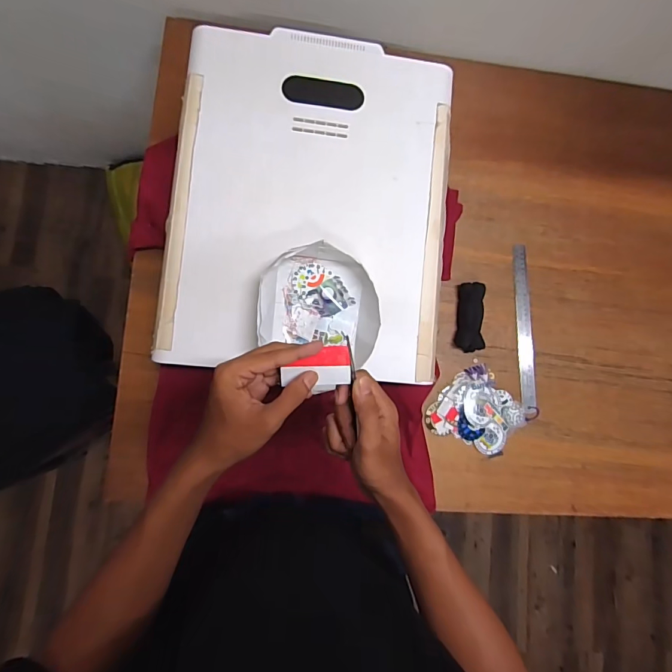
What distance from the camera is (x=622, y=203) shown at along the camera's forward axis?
830 mm

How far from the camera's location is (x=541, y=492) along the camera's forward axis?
0.782m

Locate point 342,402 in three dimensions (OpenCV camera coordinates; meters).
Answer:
(0.007, 0.066, 0.412)

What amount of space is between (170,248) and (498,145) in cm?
66.4

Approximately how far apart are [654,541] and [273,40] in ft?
6.952

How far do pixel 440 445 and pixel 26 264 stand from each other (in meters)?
1.558

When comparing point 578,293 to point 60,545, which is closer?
point 578,293

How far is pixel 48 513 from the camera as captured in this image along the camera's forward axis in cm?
138.6

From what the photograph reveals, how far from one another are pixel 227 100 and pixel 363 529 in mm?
638

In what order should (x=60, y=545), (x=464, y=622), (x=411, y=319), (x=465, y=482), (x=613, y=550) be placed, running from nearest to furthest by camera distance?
(x=464, y=622), (x=411, y=319), (x=465, y=482), (x=60, y=545), (x=613, y=550)

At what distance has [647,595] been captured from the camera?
1.636 metres

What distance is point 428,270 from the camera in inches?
23.96

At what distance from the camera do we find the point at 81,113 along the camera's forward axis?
1488 millimetres

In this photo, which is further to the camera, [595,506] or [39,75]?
[39,75]

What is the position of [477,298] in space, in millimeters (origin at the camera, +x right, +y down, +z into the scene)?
(264, -71, 761)

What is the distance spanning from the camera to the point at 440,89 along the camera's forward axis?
2.064ft

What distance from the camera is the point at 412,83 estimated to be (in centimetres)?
62.3

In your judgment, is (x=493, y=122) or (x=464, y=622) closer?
(x=464, y=622)

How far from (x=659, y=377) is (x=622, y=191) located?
38.7cm

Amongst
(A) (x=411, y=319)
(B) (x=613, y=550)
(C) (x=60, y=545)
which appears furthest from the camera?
(B) (x=613, y=550)

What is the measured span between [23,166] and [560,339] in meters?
1.852

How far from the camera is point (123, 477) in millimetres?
703

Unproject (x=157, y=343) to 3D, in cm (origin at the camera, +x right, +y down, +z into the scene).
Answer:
(-24.8, 1.0, 56.6)
